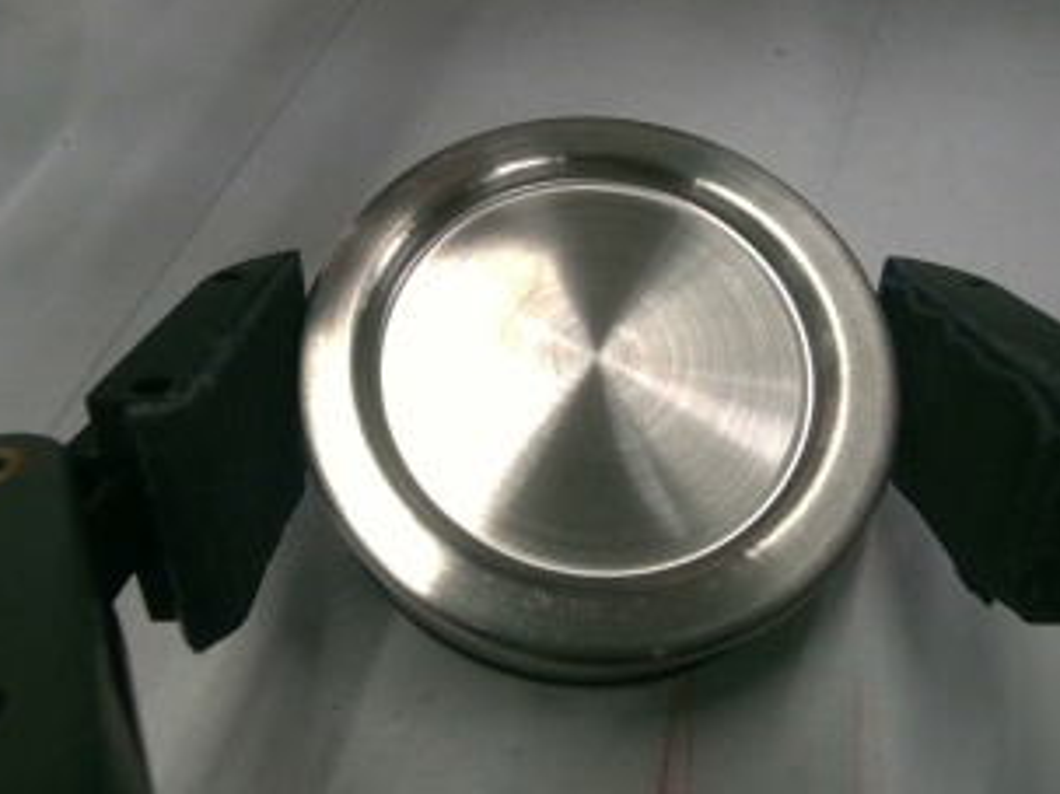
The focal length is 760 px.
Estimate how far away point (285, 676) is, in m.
0.093
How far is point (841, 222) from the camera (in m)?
0.123
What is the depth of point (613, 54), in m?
0.137
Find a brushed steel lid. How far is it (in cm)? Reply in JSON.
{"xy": [599, 400], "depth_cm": 8.3}
